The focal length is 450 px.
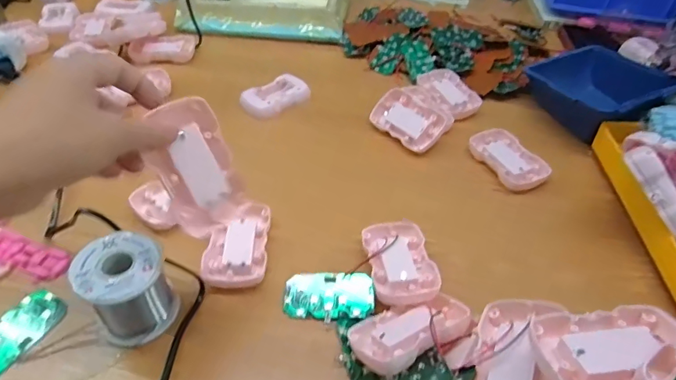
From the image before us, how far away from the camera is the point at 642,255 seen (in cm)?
41.7

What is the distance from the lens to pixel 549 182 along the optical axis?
1.606 ft

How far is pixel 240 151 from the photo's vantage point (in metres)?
0.504

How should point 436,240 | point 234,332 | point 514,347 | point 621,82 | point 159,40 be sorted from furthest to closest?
point 159,40, point 621,82, point 436,240, point 234,332, point 514,347

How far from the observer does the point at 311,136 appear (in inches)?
21.34

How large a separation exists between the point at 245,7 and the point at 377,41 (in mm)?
214

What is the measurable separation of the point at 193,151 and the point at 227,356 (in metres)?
0.159

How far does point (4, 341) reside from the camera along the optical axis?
34.1 centimetres

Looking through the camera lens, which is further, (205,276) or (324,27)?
(324,27)

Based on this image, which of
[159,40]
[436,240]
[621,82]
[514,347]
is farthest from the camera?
[159,40]

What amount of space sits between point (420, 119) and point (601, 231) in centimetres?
22.0

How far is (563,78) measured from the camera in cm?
62.1

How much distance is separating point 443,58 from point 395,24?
0.375 ft

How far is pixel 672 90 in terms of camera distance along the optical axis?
0.502 meters

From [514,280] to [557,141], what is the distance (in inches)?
9.28

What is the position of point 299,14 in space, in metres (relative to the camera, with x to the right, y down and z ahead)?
(-0.059, -0.267, 0.688)

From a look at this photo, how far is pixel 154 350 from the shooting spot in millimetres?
339

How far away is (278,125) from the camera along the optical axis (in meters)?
0.545

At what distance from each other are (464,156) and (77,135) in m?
0.402

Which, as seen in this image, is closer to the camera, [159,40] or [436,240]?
[436,240]

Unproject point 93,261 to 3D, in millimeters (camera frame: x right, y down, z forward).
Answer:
(-176, 51, 325)

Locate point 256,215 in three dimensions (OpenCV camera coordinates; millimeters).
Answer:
(-78, 24, 429)

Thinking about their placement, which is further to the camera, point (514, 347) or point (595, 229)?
point (595, 229)
